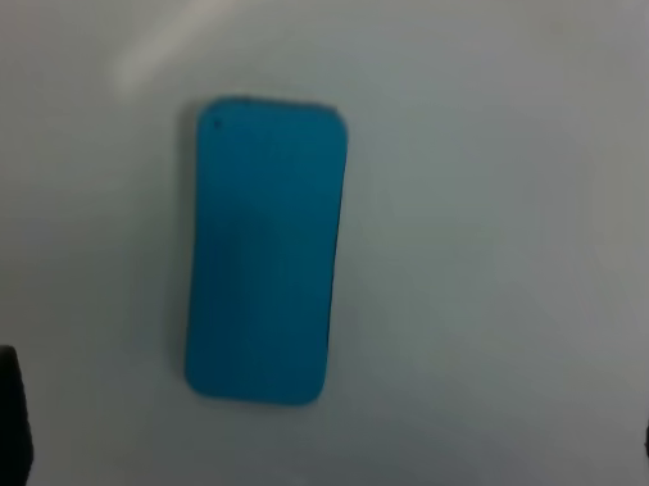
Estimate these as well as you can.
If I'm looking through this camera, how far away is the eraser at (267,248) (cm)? 25.2
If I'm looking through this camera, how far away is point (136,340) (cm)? 27.6
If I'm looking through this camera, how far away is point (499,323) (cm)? 27.3
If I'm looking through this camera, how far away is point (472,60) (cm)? 25.1
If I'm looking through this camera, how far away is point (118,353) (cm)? 27.7
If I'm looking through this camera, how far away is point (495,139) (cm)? 25.8
